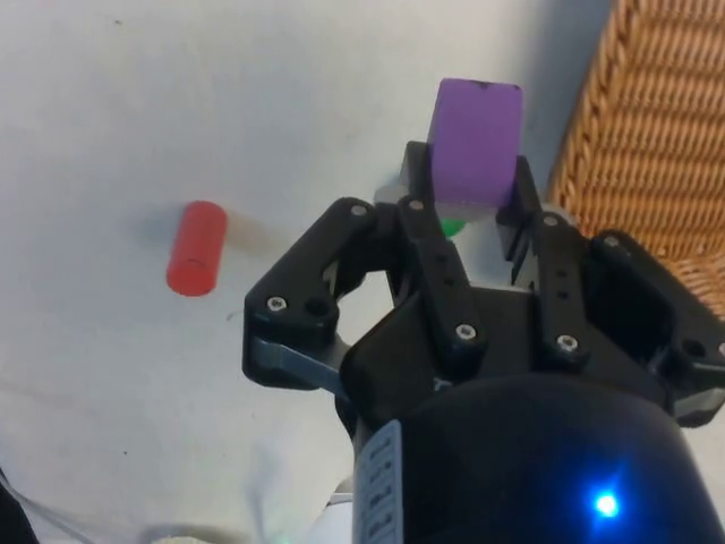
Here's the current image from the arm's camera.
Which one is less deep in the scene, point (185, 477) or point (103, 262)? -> Point (103, 262) is nearer.
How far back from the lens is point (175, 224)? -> The camera is 45.4 centimeters from point (175, 224).
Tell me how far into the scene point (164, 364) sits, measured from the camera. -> That's 55.1 centimeters.
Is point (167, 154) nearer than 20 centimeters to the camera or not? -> No.
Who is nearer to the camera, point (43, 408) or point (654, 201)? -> Looks like point (654, 201).
